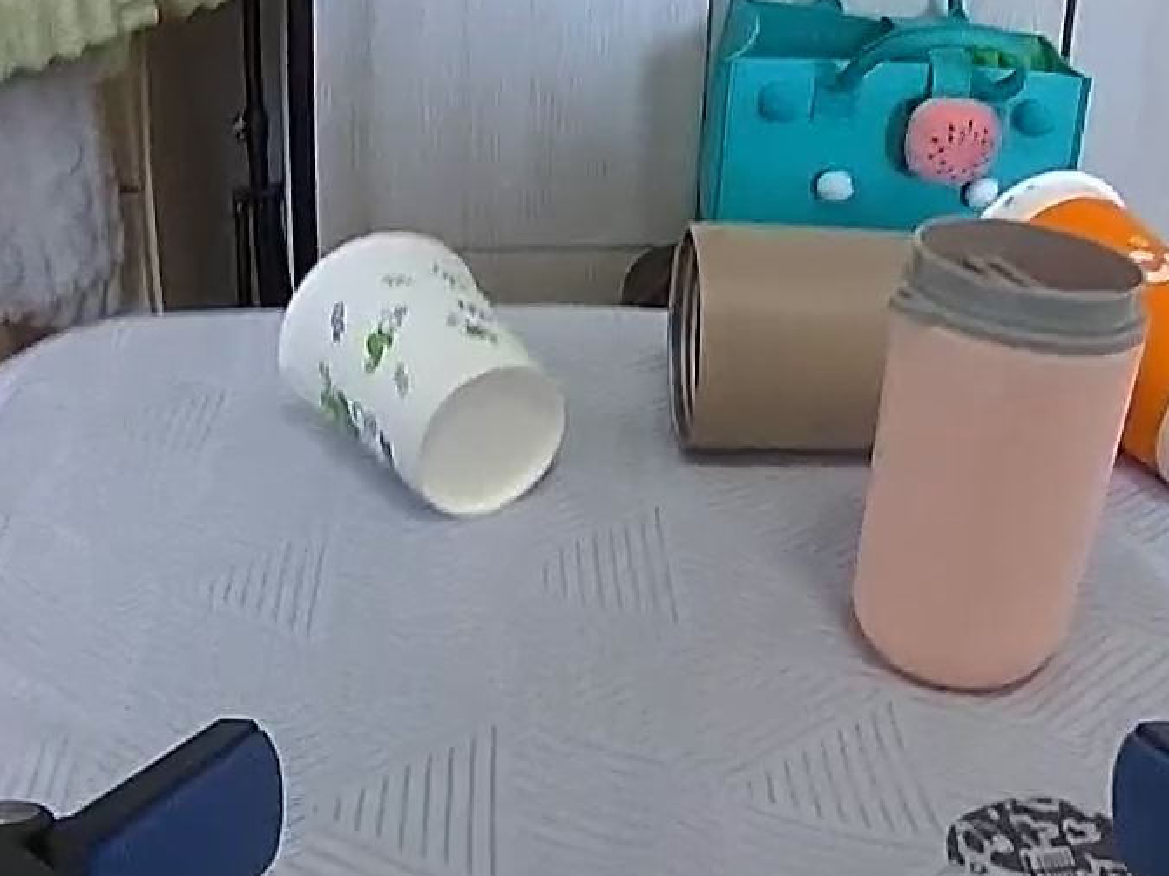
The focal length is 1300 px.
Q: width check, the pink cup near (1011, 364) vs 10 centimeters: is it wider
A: no
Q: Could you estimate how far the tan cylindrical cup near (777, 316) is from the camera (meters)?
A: about 0.410 meters
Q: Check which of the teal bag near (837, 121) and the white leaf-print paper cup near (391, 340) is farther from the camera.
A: the teal bag
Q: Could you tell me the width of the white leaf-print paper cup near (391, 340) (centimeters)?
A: about 5.9 centimeters
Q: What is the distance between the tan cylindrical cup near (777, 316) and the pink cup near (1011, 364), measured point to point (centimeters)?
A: about 13.4 centimeters
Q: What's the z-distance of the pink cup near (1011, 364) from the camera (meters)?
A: about 0.286 meters
